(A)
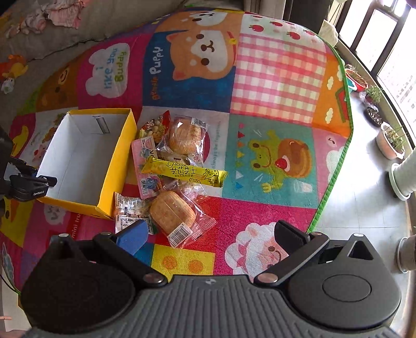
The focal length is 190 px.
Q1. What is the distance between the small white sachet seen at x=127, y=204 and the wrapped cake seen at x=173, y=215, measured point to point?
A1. ~79 mm

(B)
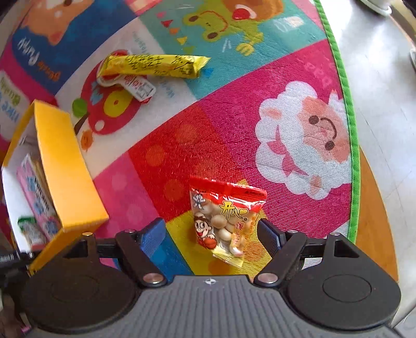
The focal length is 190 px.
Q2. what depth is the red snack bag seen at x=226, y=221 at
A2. Around 136 mm.

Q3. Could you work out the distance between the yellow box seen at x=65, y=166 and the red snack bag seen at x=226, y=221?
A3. It comes to 196 mm.

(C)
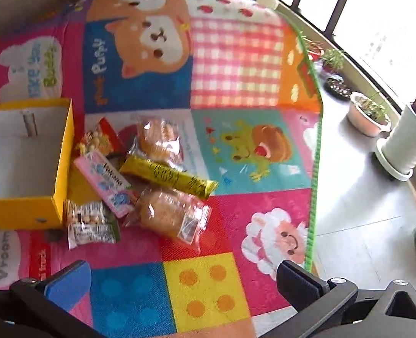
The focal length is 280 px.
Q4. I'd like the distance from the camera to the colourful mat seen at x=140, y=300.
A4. The depth is 315 mm.

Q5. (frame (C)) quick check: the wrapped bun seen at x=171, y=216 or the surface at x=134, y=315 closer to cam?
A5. The nearer one is the surface at x=134, y=315.

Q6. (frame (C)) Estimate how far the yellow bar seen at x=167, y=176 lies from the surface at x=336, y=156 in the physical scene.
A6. I get 1380 mm.

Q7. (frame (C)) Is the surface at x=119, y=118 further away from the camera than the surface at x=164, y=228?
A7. yes

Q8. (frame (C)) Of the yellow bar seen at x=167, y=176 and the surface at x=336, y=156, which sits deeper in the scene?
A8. The surface at x=336, y=156, by depth.

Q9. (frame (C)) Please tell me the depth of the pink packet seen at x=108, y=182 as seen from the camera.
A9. About 387 mm.

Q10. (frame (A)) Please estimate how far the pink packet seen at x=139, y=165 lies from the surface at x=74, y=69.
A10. ~360 mm

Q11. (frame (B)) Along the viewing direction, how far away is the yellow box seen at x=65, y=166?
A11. It's roughly 184 mm from the lens.

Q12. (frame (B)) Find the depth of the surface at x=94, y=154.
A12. Close to 226 mm.

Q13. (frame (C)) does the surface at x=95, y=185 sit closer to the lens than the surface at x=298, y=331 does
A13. no

